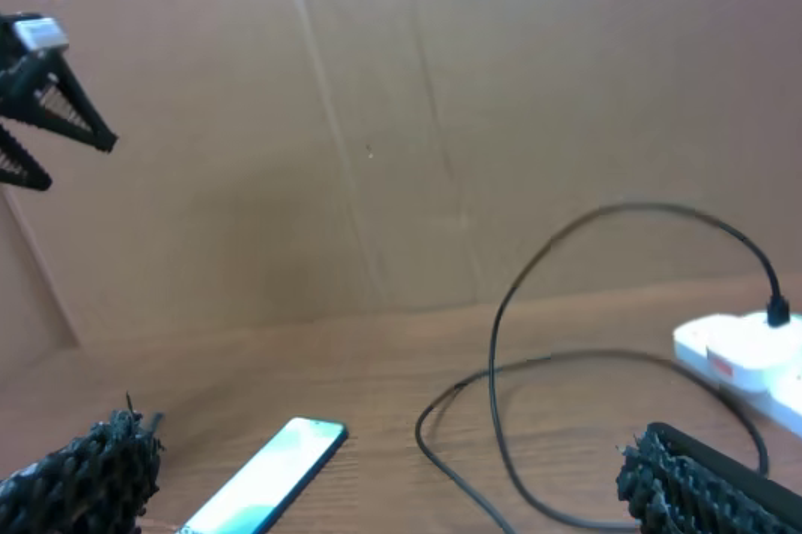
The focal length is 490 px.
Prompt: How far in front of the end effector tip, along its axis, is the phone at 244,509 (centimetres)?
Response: 20.7 cm

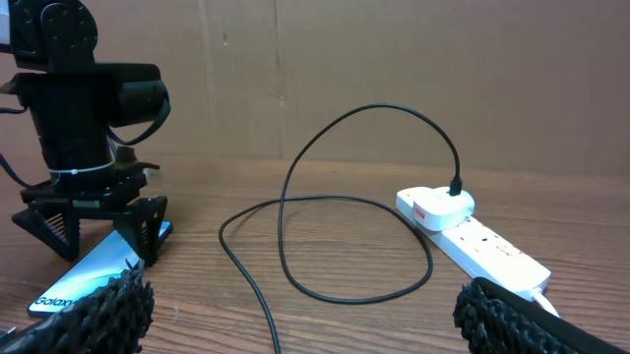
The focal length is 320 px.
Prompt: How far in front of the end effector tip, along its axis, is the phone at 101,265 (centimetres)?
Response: 21.1 cm

